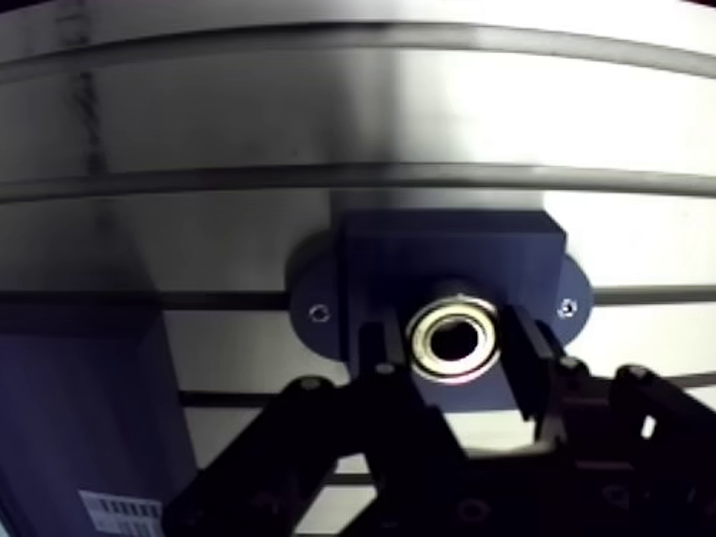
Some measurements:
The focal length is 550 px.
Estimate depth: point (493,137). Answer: Depth: 18.6 cm.
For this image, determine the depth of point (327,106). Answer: Roughly 18.2 cm.
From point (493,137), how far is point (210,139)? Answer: About 10.0 cm apart.
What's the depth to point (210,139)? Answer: Depth: 18.6 cm.
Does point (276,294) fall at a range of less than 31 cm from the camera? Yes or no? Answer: Yes
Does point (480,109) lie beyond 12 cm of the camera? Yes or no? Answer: Yes
